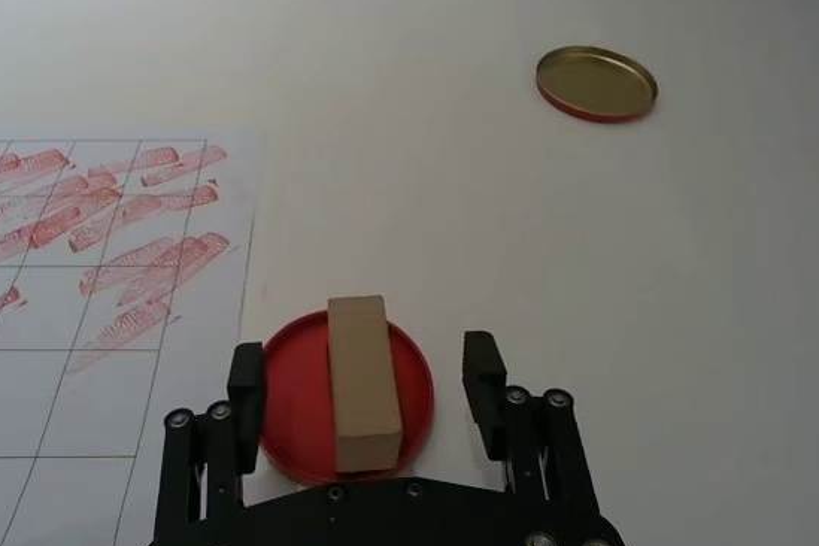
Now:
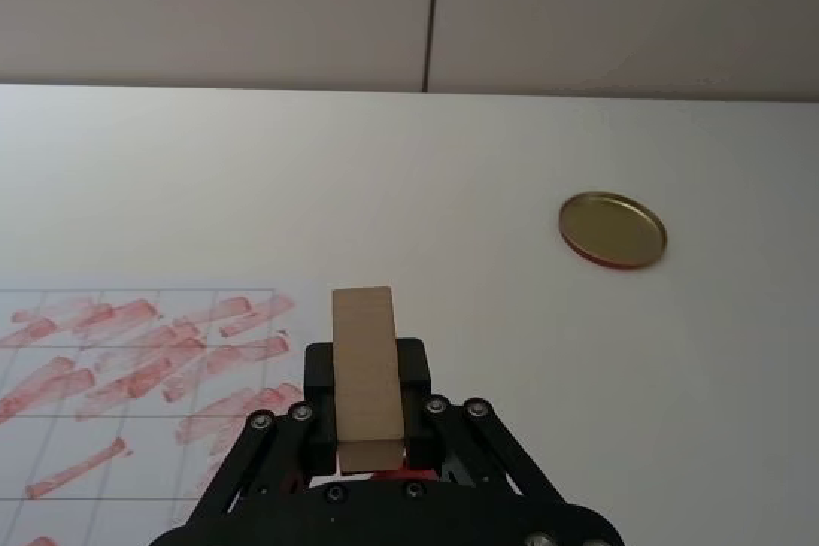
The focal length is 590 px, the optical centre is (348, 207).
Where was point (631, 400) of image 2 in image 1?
[608, 252]
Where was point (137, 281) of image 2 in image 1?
[51, 132]
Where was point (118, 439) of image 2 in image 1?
[12, 289]
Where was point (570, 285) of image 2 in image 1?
[545, 138]
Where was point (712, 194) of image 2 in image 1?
[710, 52]
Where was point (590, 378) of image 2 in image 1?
[562, 229]
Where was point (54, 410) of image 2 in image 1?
out of view
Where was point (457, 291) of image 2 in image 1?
[416, 143]
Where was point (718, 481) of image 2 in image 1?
[701, 332]
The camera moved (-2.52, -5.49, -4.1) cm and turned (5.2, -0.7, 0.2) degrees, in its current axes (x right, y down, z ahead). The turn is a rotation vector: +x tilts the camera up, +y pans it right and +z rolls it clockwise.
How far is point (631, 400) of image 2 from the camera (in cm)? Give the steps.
Match in image 1: (608, 252)
Lens distortion: small
With the camera's turn undone = (608, 252) rotated by (-5.2, 0.7, -0.2) degrees = (620, 306)
Disparity in y = 306 − 400 = -94 px
Pixels from centre = 306 − 207 = 99 px
Depth = (focal length × move down − pixels from centre × move ahead) / disparity = (590 × (-5.49) − 99 × (-4.1)) / (-94) = (-3239.1 − (-405.9)) / (-94) = -2833.2 / (-94) = 30.1 cm
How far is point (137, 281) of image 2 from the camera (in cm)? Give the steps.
Match in image 1: (51, 132)
Lens distortion: small
With the camera's turn undone = (51, 132) rotated by (-5.2, 0.7, -0.2) degrees = (62, 187)
Disparity in y = 187 − 281 = -94 px
Pixels from centre = 187 − 207 = -20 px
Depth = (focal length × move down − pixels from centre × move ahead) / disparity = (590 × (-5.49) − (-20) × (-4.1)) / (-94) = (-3239.1 − 82) / (-94) = -3321.1 / (-94) = 35.3 cm
